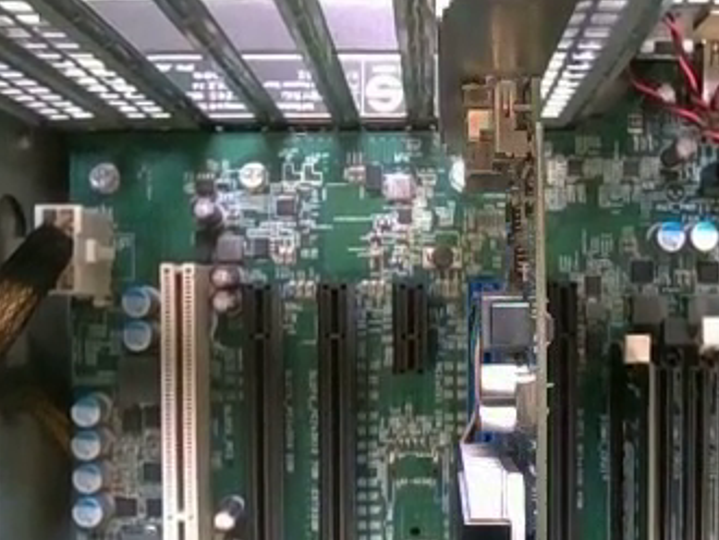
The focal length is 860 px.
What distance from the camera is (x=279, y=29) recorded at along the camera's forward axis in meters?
0.17

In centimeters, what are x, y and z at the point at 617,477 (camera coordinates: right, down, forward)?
(7.1, 5.7, 22.9)

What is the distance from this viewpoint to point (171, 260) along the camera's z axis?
0.797 ft

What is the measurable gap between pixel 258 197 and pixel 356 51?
0.07m

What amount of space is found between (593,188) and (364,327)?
74 mm

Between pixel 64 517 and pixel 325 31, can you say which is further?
pixel 64 517

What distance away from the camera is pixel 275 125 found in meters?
0.24

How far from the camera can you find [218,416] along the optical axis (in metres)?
0.24

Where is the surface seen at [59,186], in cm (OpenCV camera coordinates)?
(-8.4, -2.3, 25.3)

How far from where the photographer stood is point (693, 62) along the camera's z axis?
0.718 ft

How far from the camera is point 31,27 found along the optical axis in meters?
0.16

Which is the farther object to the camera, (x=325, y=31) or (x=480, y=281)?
(x=480, y=281)

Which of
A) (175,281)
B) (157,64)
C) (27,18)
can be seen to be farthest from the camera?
(175,281)

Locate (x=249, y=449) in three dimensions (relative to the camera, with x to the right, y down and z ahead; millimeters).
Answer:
(-30, 49, 236)

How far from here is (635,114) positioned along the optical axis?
23.5cm

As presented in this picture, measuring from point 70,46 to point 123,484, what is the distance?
0.395 ft

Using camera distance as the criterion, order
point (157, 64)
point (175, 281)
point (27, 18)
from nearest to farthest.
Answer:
point (27, 18) → point (157, 64) → point (175, 281)

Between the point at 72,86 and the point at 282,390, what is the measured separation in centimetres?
9.2

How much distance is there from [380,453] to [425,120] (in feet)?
0.30

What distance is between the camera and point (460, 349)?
233 mm

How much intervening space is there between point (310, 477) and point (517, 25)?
0.464 ft

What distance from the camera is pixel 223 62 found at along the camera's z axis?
189 mm

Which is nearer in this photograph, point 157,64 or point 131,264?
point 157,64
